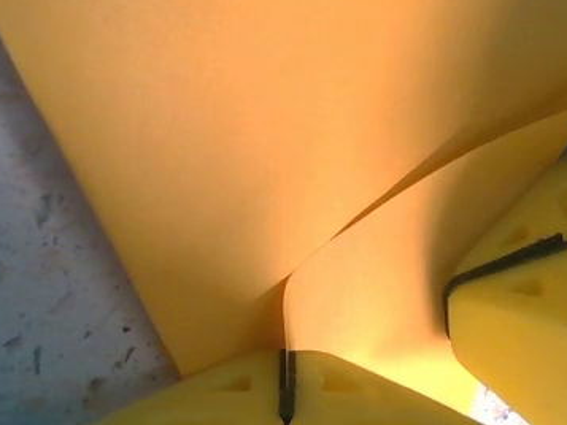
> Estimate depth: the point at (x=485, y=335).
10.2 cm.
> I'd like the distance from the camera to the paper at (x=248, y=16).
7.5 cm.
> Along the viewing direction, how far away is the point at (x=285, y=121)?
8.3 cm.
